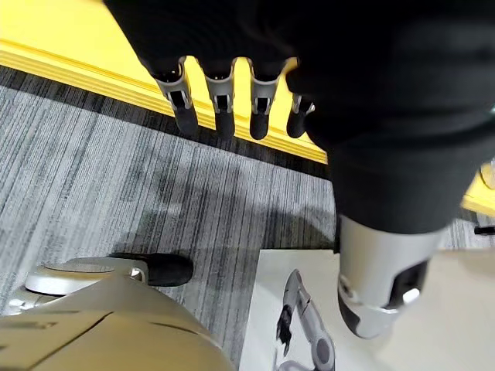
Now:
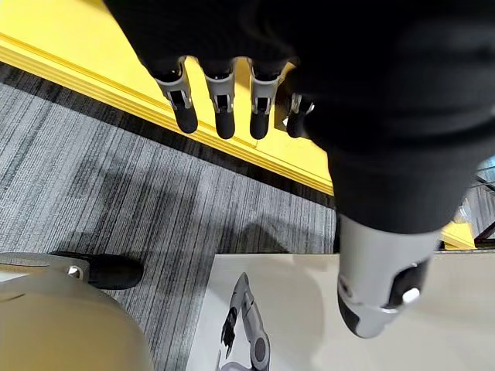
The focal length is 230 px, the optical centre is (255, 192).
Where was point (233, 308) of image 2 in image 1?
[286, 306]
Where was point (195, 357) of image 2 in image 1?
[249, 352]
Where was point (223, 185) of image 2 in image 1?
[263, 179]
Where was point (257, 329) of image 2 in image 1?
[317, 329]
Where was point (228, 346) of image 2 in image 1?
[285, 344]
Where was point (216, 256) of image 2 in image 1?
[261, 251]
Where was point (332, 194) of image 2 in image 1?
hidden
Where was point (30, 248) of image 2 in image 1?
[91, 251]
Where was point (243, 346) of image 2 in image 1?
[302, 345]
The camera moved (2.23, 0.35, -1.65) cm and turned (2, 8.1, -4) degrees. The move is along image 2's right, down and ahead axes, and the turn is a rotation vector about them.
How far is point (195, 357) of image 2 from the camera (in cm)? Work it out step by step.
Match in image 1: (249, 352)
Lens distortion: small
With the camera's turn undone = (249, 352) rotated by (-2, -8.1, 4) degrees = (204, 365)
Disparity in x = 204 - 195 = 9 px, too small to triangulate
Estimated depth ≈ 47.0 cm
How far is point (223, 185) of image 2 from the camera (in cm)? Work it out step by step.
Match in image 1: (263, 179)
Lens distortion: small
With the camera's turn undone = (263, 179) rotated by (-2, -8.1, 4) degrees = (231, 186)
Disparity in x = 231 - 223 = 8 px, too small to triangulate
Estimated depth ≈ 63.0 cm
